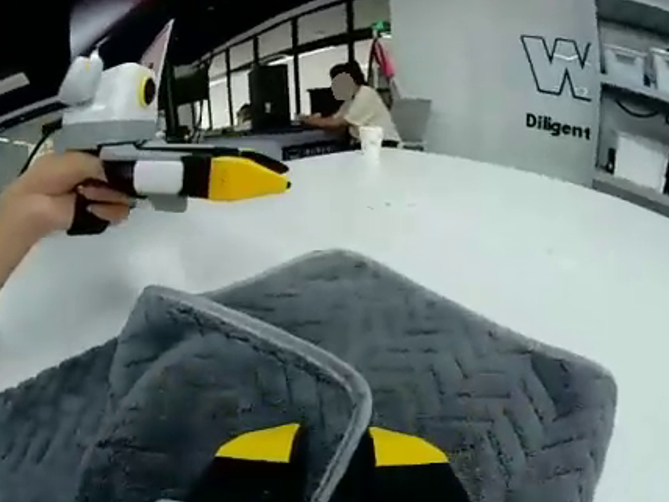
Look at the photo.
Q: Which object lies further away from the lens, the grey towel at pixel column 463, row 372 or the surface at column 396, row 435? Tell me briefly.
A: I think the grey towel at pixel column 463, row 372.
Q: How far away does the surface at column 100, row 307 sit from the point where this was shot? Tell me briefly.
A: Looks like 23.9cm.
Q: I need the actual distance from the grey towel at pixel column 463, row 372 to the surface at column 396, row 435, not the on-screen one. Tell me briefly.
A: Roughly 6.9cm.
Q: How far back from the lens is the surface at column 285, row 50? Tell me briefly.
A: The camera is 424.8cm from the surface at column 285, row 50.
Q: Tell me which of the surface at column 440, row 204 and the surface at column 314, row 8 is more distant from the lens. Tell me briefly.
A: It would be the surface at column 314, row 8.
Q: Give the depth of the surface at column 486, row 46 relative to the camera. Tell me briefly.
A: 199.1cm, roughly.
